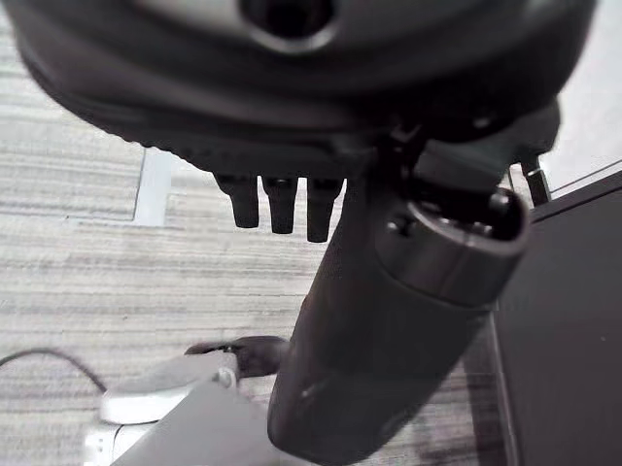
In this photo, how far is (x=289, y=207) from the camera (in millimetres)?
130

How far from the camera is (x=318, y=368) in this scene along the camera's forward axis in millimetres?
85

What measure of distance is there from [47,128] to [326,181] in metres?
0.763

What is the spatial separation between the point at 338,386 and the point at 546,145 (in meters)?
0.075

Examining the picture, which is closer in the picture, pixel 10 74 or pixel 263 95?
pixel 263 95

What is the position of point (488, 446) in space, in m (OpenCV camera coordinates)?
(0.396, 0.458, 0.663)

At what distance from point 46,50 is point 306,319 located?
0.083m

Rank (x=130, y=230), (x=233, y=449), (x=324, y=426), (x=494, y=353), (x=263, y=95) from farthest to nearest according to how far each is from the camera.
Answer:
(x=130, y=230), (x=494, y=353), (x=233, y=449), (x=324, y=426), (x=263, y=95)

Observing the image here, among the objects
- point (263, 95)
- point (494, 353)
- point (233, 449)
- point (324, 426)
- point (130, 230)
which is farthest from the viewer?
point (130, 230)

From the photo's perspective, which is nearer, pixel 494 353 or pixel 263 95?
pixel 263 95

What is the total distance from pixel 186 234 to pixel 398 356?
60.8 centimetres

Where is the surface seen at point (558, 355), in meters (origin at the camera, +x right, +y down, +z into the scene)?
(0.304, 0.139, 0.364)

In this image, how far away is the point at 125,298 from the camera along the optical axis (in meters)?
0.553

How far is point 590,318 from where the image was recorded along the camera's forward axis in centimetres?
32.8

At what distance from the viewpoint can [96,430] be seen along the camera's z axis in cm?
26.0

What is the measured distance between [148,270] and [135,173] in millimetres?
209

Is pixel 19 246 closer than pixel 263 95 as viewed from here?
No

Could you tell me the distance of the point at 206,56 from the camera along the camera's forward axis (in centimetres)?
4.6

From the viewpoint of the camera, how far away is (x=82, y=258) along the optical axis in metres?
0.550

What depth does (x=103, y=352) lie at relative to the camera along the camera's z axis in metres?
0.524

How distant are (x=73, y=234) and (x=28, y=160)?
176 mm

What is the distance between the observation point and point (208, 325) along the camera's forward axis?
578 mm

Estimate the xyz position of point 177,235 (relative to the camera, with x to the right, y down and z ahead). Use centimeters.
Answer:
(-27.9, -1.7, 60.3)
